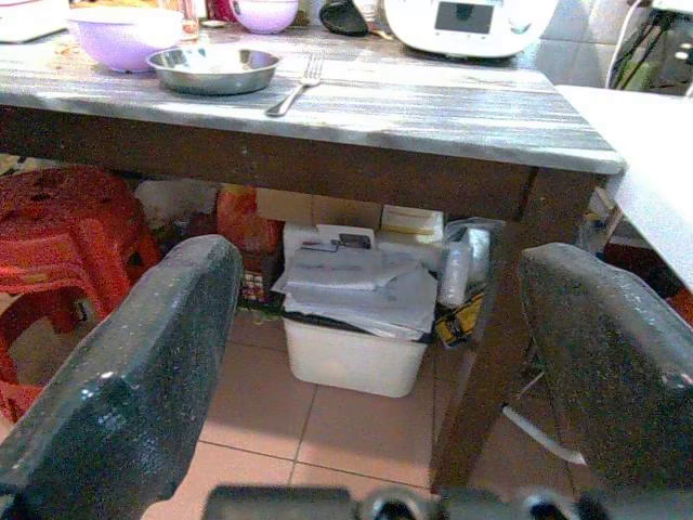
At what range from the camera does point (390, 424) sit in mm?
974

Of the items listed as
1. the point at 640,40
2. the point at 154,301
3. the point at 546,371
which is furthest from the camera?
the point at 640,40

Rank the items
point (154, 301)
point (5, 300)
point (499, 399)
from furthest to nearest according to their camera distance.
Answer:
point (5, 300) > point (499, 399) > point (154, 301)

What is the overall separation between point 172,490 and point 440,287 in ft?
3.169

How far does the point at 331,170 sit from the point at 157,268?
428 millimetres

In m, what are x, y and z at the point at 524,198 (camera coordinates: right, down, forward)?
(0.192, -0.059, 0.476)

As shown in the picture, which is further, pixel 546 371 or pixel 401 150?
pixel 401 150

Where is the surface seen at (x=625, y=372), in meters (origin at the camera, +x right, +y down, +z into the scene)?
(0.042, 0.018, 0.067)

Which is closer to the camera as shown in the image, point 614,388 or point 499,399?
point 614,388

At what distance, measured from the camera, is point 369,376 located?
0.994 metres

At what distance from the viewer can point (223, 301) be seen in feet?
0.289

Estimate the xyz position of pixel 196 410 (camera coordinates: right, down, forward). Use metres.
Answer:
(-0.026, 0.027, 0.076)

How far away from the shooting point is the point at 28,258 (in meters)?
0.714

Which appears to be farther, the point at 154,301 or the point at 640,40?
the point at 640,40

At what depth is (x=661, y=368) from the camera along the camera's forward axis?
0.060 meters

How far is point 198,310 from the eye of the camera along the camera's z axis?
75 mm

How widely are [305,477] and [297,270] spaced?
420 millimetres

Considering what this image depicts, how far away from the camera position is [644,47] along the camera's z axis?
830 millimetres

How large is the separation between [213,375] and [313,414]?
96.3 cm

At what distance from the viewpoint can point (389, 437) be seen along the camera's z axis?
3.102 feet

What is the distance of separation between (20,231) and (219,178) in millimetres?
428

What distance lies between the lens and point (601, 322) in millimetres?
72

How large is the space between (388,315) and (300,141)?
494mm
